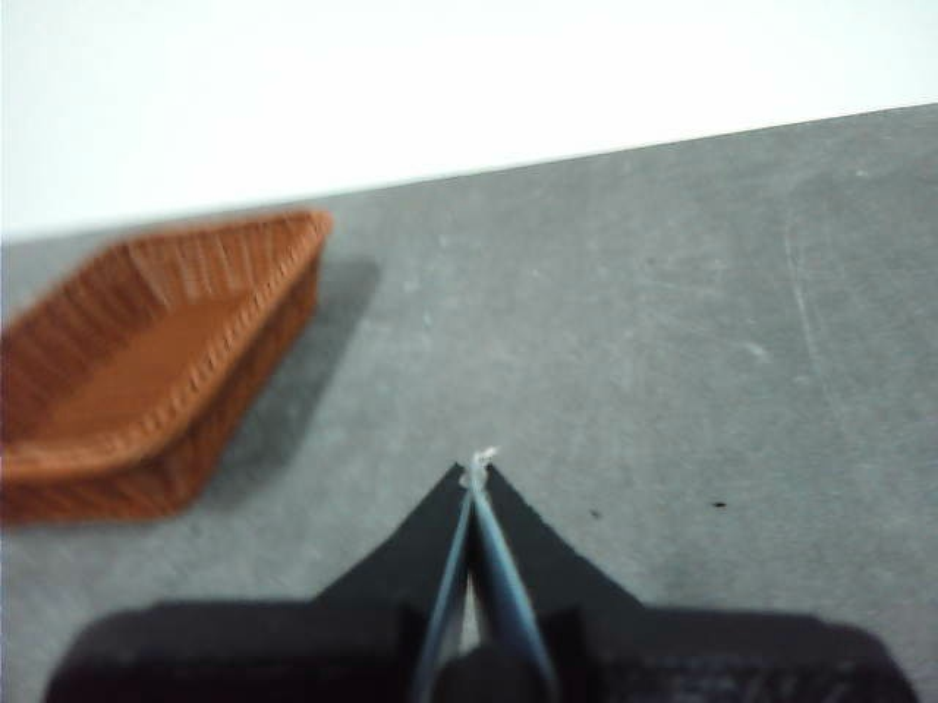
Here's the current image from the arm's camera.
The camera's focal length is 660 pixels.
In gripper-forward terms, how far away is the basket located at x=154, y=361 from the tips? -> 12.7 inches
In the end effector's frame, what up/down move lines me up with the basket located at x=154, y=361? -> 4.2 inches down
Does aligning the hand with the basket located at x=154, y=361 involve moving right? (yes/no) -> no
